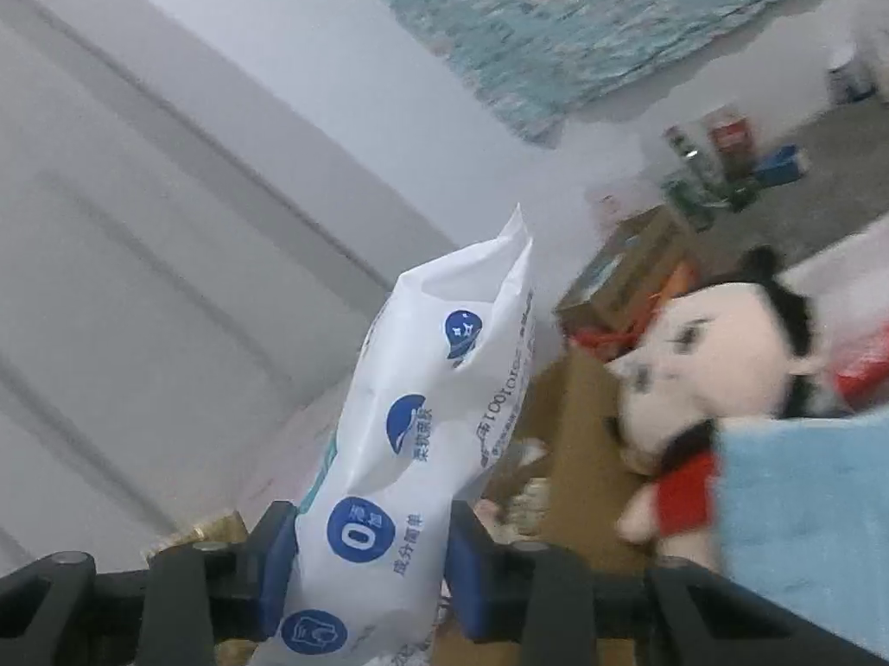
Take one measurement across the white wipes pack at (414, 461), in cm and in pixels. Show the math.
True size ≈ 2.9 cm
Edges: (335, 432), (474, 484)
Size in pixels = sqrt((474 - 335)^2 + (484 - 432)^2) = 148 px
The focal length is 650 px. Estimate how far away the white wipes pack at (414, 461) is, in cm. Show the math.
Depth = focal length * true size / size in pixels = 650 * 2.9 / 148 = 12.7 cm
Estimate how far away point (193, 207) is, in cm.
159.2
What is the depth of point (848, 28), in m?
1.083
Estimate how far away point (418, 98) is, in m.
1.664
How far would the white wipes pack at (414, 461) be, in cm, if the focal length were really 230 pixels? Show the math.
Depth = focal length * true size / size in pixels = 230 * 2.9 / 148 = 4.5 cm
